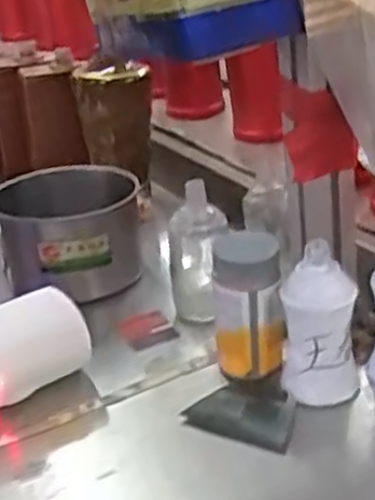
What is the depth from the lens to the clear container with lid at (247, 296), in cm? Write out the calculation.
Edge pixels: (244, 230), (252, 380)
True span parallel to the image plane ≈ 11.7 cm
Apparent span = √((252 - 244)² + (380 - 230)²) = 150 px
Focal length ≈ 790 px
Depth = focal length × true span / apparent span = 790 × 11.7 / 150 = 61.6 cm
